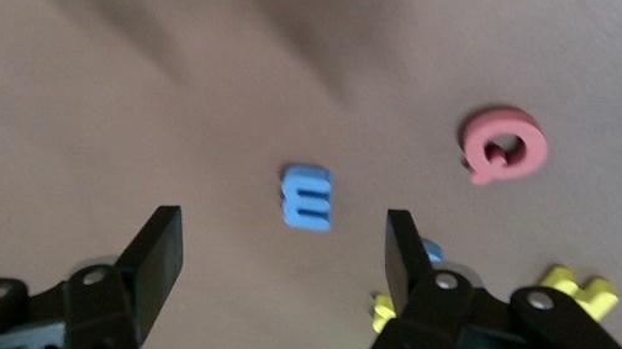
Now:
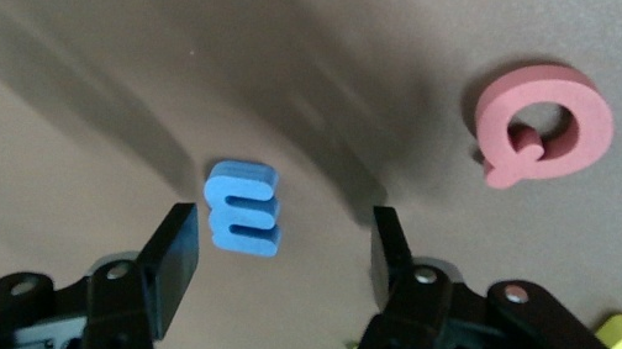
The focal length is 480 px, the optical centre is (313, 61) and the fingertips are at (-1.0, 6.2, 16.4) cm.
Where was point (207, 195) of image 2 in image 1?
[283, 188]
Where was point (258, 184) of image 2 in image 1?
[319, 181]
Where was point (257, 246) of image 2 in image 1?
[316, 223]
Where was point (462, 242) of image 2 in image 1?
[454, 219]
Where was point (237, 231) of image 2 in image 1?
[302, 213]
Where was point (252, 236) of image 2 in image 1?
[313, 216]
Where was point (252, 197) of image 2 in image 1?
[314, 190]
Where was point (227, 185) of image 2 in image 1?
[297, 182]
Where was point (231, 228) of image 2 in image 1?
[299, 211]
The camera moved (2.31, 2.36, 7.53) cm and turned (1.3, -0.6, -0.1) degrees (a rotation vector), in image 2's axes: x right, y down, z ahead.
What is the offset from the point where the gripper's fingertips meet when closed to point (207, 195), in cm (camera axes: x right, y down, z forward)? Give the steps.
Match in image 1: (283, 188)
Lens distortion: small
With the camera's turn undone = (283, 188) rotated by (-1.3, 0.6, 0.1) degrees = (288, 200)
Parallax in x = 288 - 207 = 81 px
Pixels from centre = 288 - 313 = -25 px
Depth = (focal length · move right - pixels from centre · move ahead) / parallax = (480 · 2.31 - (-25) · 7.53) / 81 = (1108.8 - (-188.25)) / 81 = 1297.05 / 81 = 16.0 cm
Right of the camera = (x - centre x) · depth / focal length = (207 - 313) · 16.0 / 480 = -3.5 cm
Down from the camera = (y - centre y) · depth / focal length = (195 - 61) · 16.0 / 480 = 4.5 cm
From the fingertips = (right, down, depth) - fingertips = (-3.5, 4.5, 16.0) - (-1.0, 6.2, 16.4) = (-2.5, -1.7, -0.4) cm
Is that point where the fingertips would close? no
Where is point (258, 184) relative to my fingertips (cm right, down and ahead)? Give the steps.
Match in image 1: (319, 181)
Lens distortion: small
With the camera's turn undone = (319, 181) rotated by (-1.3, 0.6, 0.1) degrees = (324, 193)
Parallax in x = 324 - 258 = 66 px
Pixels from centre = 324 - 313 = 11 px
Depth = (focal length · move right - pixels from centre · move ahead) / parallax = (480 · 2.31 - 11 · 7.53) / 66 = (1108.8 - 82.83) / 66 = 1025.97 / 66 = 15.5 cm
Right of the camera = (x - centre x) · depth / focal length = (258 - 313) · 15.5 / 480 = -1.8 cm
Down from the camera = (y - centre y) · depth / focal length = (184 - 61) · 15.5 / 480 = 4.0 cm
From the fingertips = (right, down, depth) - fingertips = (-1.8, 4.0, 15.5) - (-1.0, 6.2, 16.4) = (-0.8, -2.2, -0.9) cm
Is that point where the fingertips would close? no
